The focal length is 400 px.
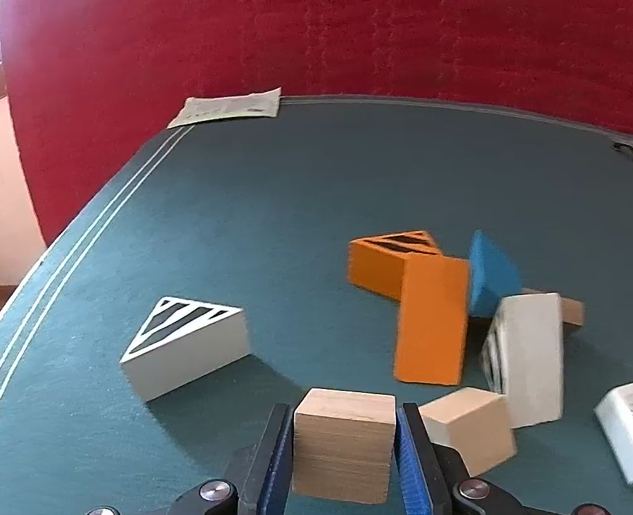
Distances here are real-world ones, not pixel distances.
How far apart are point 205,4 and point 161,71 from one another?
0.130m

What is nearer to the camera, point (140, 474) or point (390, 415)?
point (390, 415)

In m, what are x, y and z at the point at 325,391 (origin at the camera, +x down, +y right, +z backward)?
(0.044, 0.003, -0.125)

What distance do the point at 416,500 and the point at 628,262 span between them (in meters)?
0.272

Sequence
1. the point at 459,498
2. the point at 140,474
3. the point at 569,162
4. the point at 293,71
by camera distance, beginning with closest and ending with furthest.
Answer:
1. the point at 459,498
2. the point at 140,474
3. the point at 569,162
4. the point at 293,71

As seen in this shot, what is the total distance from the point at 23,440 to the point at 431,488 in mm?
192

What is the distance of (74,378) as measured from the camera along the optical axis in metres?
0.175

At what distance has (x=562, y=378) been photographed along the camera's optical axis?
0.162 m

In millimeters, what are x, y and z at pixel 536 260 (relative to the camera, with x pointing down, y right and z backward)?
(-1, 146, -236)

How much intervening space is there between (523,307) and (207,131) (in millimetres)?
416

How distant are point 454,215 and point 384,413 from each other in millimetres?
205

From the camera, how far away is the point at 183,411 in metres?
0.160

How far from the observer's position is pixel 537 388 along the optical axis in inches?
5.70

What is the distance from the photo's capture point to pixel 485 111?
0.514 m

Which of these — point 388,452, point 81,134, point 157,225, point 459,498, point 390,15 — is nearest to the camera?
point 459,498

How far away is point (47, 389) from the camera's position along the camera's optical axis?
0.169 m

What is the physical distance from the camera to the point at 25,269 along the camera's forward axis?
1303 mm

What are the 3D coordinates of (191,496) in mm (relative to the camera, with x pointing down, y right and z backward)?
(51, -29, -72)

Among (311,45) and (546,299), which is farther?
(311,45)

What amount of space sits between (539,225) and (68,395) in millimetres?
331

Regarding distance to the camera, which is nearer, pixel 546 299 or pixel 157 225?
pixel 546 299

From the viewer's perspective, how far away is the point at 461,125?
1.490ft

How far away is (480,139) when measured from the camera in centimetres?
41.4
